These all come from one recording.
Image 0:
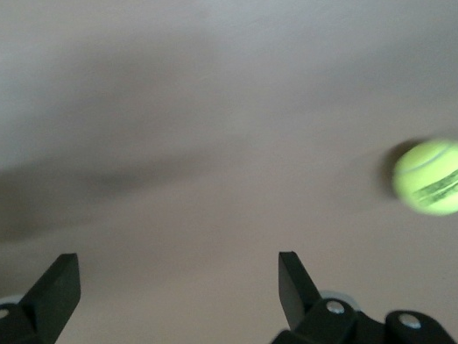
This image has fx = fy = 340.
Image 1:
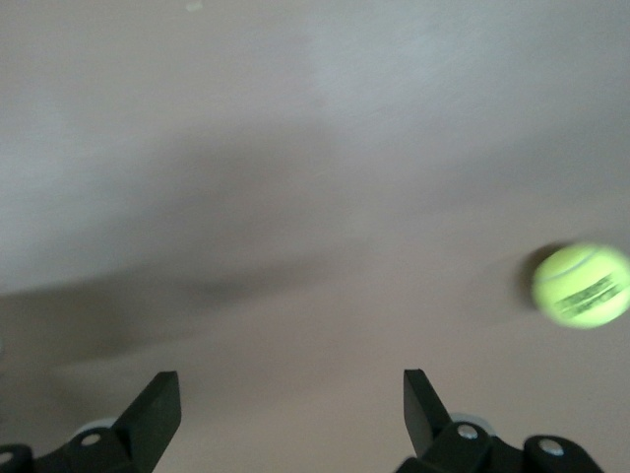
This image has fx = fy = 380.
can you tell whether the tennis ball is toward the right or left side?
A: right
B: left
A
